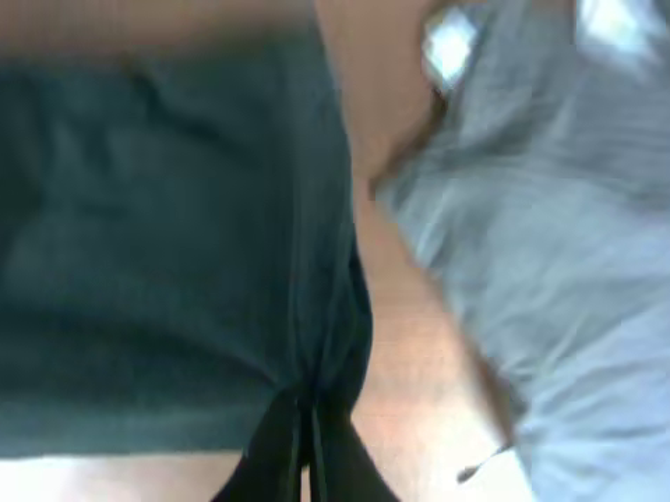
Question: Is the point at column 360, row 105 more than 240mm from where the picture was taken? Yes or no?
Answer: Yes.

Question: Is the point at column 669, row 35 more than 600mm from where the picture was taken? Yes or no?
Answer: No.

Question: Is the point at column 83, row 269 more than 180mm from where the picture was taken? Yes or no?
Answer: Yes.

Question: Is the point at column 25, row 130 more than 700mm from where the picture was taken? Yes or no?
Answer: No.

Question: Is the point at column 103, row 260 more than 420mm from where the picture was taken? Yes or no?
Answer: No.

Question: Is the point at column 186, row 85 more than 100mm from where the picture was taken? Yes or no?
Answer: Yes.

